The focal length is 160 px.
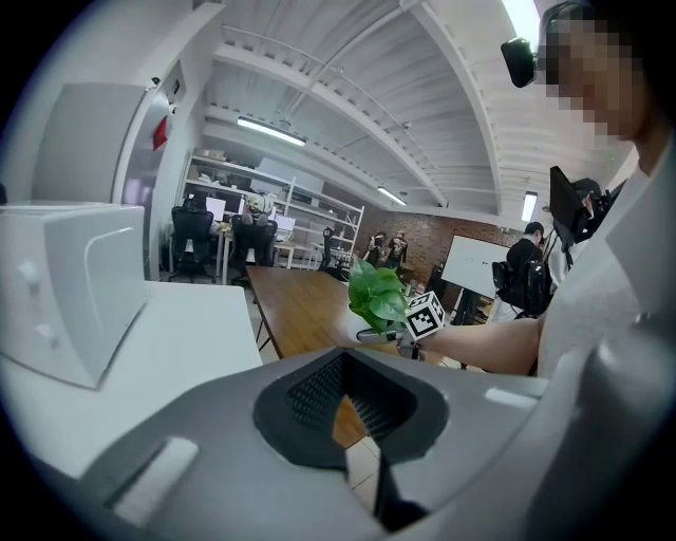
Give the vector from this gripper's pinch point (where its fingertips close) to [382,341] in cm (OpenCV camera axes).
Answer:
(8.6, 12.2, 25.5)

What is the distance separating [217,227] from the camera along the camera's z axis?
6.181 ft

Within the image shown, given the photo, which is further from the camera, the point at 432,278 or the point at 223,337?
the point at 432,278

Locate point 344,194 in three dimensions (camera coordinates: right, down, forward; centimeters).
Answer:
(2.6, -231.0, 469.6)

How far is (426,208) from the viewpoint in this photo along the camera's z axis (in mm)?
4379

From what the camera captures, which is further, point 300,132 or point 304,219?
point 304,219

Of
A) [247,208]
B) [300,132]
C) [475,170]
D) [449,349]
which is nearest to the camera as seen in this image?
[449,349]

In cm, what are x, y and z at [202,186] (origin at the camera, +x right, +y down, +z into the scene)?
(-257.0, -151.2, 216.3)

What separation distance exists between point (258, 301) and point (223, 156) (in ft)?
10.112

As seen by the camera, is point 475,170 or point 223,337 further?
point 475,170

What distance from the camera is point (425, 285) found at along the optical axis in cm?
422.6

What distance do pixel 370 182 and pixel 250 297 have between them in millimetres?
4106

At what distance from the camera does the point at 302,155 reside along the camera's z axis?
3281mm

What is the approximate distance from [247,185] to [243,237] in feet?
8.174

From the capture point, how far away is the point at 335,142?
2839 millimetres

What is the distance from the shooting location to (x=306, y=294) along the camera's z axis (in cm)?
77.8

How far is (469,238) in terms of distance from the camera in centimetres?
246.4

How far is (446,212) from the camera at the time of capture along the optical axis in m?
3.935

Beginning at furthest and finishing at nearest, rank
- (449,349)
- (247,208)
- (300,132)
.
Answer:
1. (300,132)
2. (247,208)
3. (449,349)

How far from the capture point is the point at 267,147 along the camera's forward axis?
9.210 feet

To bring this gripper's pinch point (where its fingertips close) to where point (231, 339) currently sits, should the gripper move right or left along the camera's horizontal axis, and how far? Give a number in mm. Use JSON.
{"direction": "left", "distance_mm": 267}

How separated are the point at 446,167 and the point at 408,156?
787mm

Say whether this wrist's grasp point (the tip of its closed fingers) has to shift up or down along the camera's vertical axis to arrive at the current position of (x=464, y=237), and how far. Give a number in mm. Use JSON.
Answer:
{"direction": "up", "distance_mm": 654}

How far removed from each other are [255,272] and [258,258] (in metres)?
1.086

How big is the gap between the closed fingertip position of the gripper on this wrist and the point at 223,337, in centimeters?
36.2

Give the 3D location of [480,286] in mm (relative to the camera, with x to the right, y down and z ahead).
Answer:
(2361, 300, 2301)

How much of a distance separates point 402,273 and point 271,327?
489.3cm
